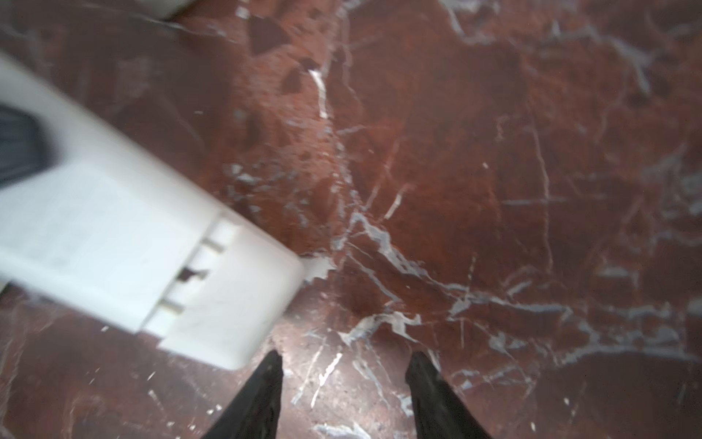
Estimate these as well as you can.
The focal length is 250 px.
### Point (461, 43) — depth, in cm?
12.8 cm

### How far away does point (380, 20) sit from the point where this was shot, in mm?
135 mm

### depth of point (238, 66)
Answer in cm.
14.8 cm

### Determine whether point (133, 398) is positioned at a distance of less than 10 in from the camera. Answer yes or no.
yes

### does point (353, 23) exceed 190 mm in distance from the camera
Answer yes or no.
no

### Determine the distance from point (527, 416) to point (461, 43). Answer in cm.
17.3 cm

